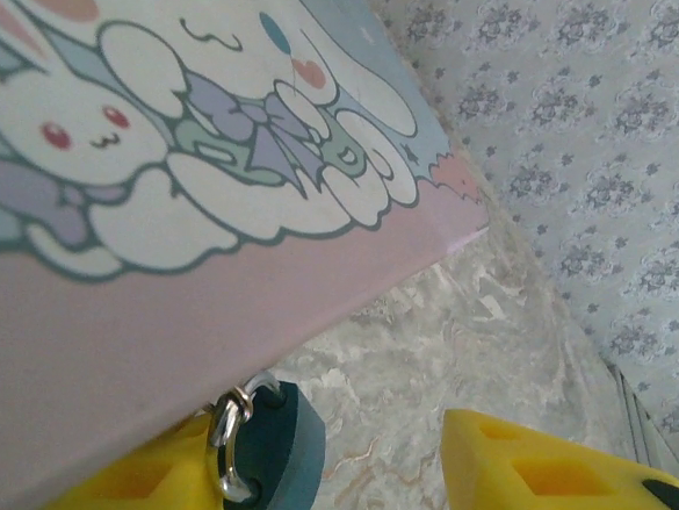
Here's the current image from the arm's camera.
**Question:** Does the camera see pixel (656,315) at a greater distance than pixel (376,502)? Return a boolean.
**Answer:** true

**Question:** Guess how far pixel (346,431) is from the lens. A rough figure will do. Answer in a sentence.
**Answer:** Its depth is about 150 millimeters.

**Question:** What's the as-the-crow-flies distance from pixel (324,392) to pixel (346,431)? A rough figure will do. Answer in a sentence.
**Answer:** I get 15 millimeters.

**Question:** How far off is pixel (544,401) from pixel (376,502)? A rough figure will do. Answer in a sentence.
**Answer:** It's about 209 millimeters.

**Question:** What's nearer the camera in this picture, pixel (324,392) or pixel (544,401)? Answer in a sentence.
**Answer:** It's pixel (324,392).

